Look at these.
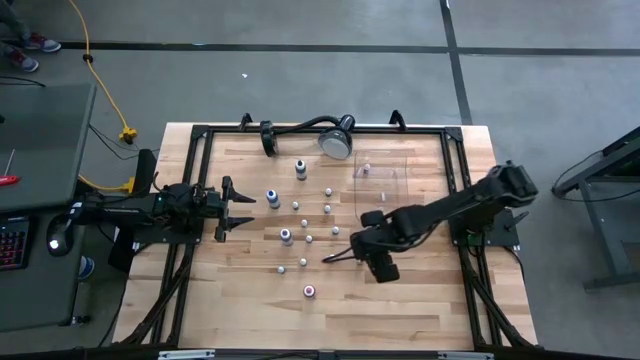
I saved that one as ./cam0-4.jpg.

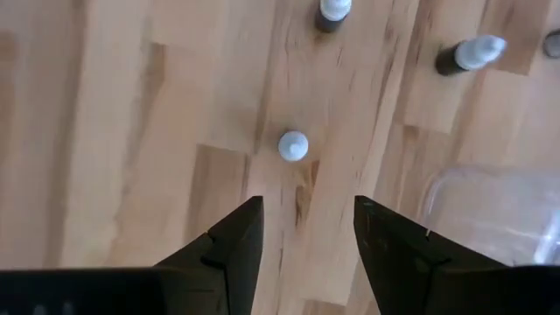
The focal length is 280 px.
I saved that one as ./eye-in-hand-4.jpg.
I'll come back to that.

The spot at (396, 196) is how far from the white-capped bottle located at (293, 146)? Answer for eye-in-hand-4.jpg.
They're about 3.8 inches apart.
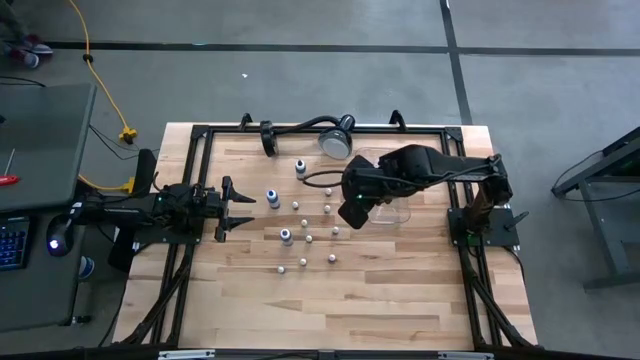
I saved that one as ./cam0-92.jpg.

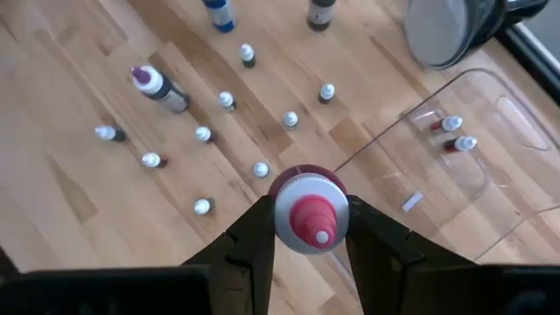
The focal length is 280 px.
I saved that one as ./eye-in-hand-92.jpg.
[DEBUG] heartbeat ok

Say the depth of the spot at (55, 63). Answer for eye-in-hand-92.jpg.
Around 16.2 inches.
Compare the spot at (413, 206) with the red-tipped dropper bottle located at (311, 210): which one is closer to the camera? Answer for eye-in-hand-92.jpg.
Closer: the red-tipped dropper bottle located at (311, 210)
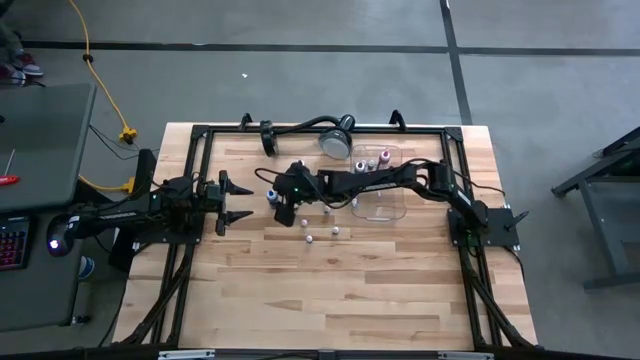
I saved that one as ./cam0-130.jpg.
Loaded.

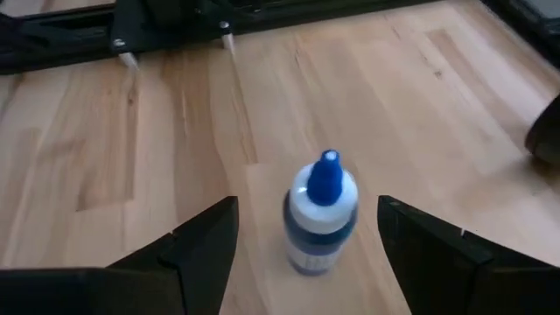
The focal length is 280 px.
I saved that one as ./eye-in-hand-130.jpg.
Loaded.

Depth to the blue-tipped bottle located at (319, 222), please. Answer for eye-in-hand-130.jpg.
Roughly 4.5 inches.
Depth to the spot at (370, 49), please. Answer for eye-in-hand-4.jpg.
It's 7.8 inches away.
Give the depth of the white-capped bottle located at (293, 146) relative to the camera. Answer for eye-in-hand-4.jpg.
Somewhere near 6.6 inches.
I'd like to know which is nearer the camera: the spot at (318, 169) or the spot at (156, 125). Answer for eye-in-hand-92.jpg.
The spot at (318, 169) is closer.
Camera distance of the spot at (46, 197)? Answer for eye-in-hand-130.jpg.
Estimated at 8.9 inches.
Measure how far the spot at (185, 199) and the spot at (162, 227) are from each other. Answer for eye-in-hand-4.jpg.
Approximately 1.2 inches.
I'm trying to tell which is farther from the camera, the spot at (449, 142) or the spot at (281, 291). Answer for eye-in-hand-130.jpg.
Farther: the spot at (449, 142)
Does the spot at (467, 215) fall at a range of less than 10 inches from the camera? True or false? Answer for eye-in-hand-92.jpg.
false
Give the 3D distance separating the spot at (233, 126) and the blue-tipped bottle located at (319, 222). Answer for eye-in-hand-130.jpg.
Around 6.5 inches, point to point.
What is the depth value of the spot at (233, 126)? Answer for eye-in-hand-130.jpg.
It's 10.1 inches away.
